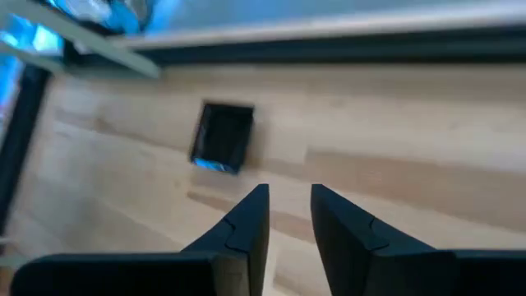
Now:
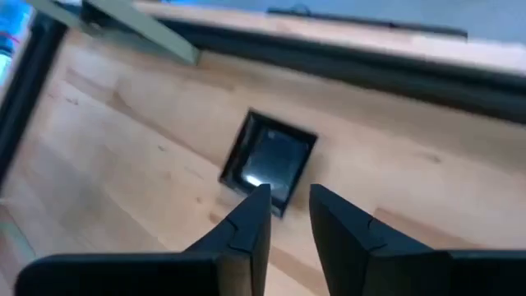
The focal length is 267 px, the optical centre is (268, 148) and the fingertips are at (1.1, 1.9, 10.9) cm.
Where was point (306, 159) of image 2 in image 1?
[250, 127]
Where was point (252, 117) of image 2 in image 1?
[209, 108]
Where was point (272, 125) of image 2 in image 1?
[222, 108]
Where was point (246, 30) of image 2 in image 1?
[196, 43]
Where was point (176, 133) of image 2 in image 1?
[153, 137]
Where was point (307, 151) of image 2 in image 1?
[250, 121]
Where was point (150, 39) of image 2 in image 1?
[121, 65]
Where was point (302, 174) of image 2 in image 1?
[249, 139]
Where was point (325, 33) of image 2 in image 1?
[253, 33]
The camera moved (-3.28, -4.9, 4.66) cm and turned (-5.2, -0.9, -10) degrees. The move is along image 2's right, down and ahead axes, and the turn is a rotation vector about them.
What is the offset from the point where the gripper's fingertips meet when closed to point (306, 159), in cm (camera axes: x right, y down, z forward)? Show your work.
In image 1: (250, 127)
Lens distortion: small
Corrected for the turn = (250, 127) rotated by (5.2, 0.9, 10) degrees = (260, 100)
Disparity in y = 100 - 159 = -59 px
Pixels from centre = 100 - 148 = -48 px
Depth = (focal length × move down - pixels from centre × move ahead) / disparity = (267 × (-4.9) - (-48) × 4.66) / (-59) = (-1308.3 - (-223.68)) / (-59) = -1084.62 / (-59) = 18.4 cm
Right of the camera = (x - centre x) × depth / focal length = (306 - 268) × 18.4 / 267 = 2.6 cm
Down from the camera = (y - centre y) × depth / focal length = (159 - 148) × 18.4 / 267 = 0.8 cm
Offset = (right, down, depth) - fingertips = (2.6, 0.8, 18.4) - (1.1, 1.9, 10.9) = (1.5, -1.1, 7.5) cm
Between the fingers? no
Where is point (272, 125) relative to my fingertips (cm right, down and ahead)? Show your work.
In image 1: (222, 108)
Lens distortion: small
Corrected for the turn = (222, 108) rotated by (5.2, 0.9, 10) degrees = (235, 76)
Disparity in y = 76 - 125 = -49 px
Pixels from centre = 76 - 148 = -72 px
Depth = (focal length × move down - pixels from centre × move ahead) / disparity = (267 × (-4.9) - (-72) × 4.66) / (-49) = (-1308.3 - (-335.52)) / (-49) = -972.78 / (-49) = 19.9 cm
Right of the camera = (x - centre x) × depth / focal length = (272 - 268) × 19.9 / 267 = 0.3 cm
Down from the camera = (y - centre y) × depth / focal length = (125 - 148) × 19.9 / 267 = -1.7 cm
Offset = (right, down, depth) - fingertips = (0.3, -1.7, 19.9) - (1.1, 1.9, 10.9) = (-0.8, -3.6, 9.0) cm
Between the fingers? no
